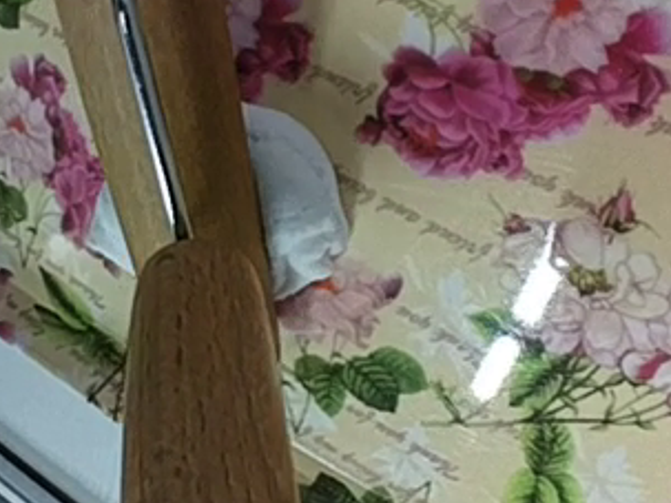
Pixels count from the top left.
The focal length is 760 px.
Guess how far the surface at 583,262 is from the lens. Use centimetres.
15.7 cm

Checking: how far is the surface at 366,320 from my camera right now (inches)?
7.3 in

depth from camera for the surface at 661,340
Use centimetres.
15.6 cm

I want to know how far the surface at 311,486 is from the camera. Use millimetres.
213 mm

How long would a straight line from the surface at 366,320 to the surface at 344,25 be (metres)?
0.070 m

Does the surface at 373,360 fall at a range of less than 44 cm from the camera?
yes

